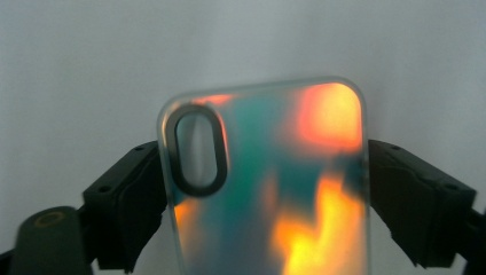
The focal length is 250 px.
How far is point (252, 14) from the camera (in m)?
0.09
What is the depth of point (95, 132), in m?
0.10
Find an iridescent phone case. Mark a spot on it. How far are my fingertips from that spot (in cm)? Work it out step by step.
Where the fingertips would meet: pixel (262, 151), depth: about 11.2 cm
Iridescent phone case: pixel (272, 220), depth: about 8.4 cm
Forward = object depth - fingertip depth = 8.4 - 11.2 = -2.8 cm
Right of the fingertips: about 0.1 cm
Down from the fingertips: about 2.2 cm
Total distance = sqrt(forward^2 + right^2 + down^2) = sqrt((-2.8)^2 + 0.1^2 + 2.2^2) = 3.6 cm
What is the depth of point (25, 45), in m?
0.09
